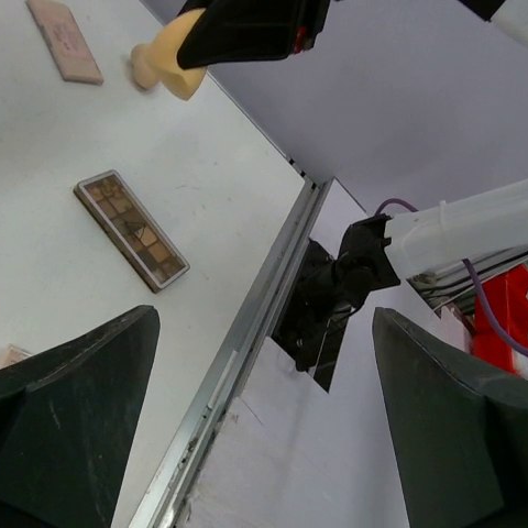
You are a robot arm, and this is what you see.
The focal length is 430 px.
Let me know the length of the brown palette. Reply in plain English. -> Roughly 13 cm.
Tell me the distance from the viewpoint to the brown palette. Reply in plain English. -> Somewhere near 44 cm.
